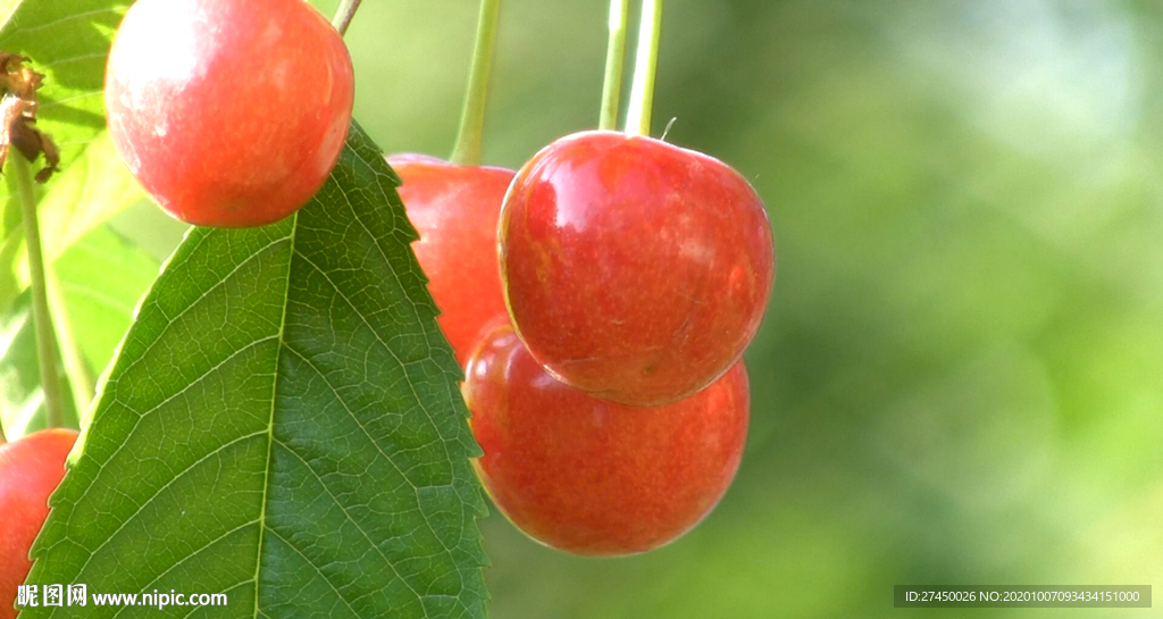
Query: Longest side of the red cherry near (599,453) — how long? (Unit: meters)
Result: 0.021 meters
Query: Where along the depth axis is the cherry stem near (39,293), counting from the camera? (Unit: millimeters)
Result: 151 millimeters
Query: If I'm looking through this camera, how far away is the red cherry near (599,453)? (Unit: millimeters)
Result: 153 millimeters
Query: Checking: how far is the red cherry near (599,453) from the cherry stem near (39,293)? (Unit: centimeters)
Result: 4.5 centimeters
